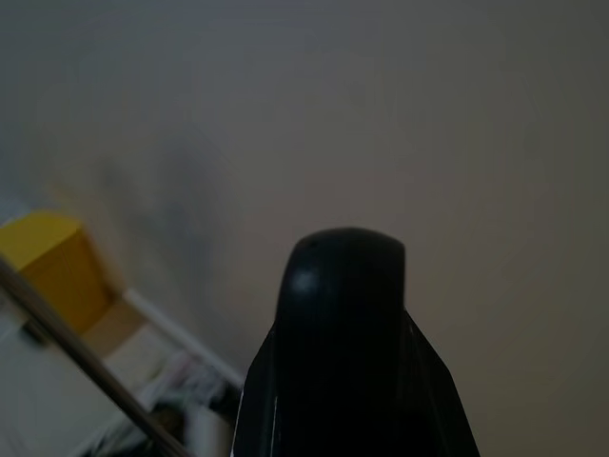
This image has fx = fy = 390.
Between the spot at <338, 94> and the spot at <245, 412>, which is at greater depth?

spot at <338, 94>

Estimate how far the spot at <390, 30> lies from the spot at <320, 125> in the physical scene. In centimeters, please. Leave out the unit.

8.7

How far is the spot at <390, 30> from me, looking through this camera (centimeters)? Leave out the unit.

22.1

